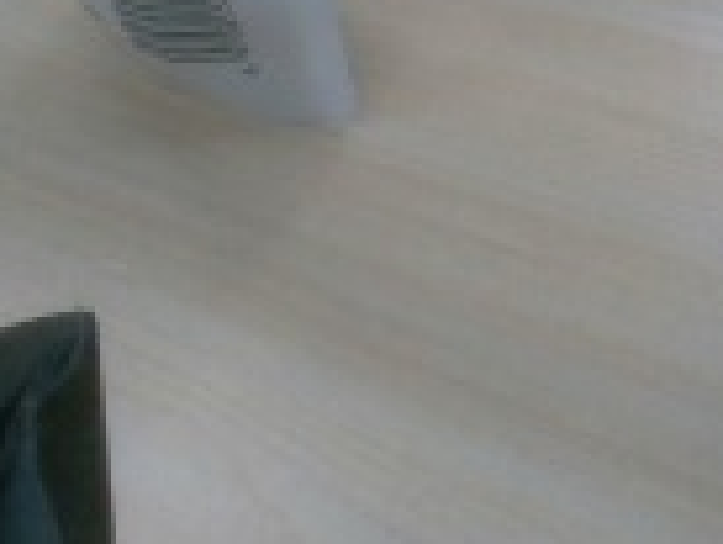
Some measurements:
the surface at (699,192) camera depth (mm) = 195
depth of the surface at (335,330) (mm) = 187
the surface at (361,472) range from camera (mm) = 168
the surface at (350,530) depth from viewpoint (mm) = 162
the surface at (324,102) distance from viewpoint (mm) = 217
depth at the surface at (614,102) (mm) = 214
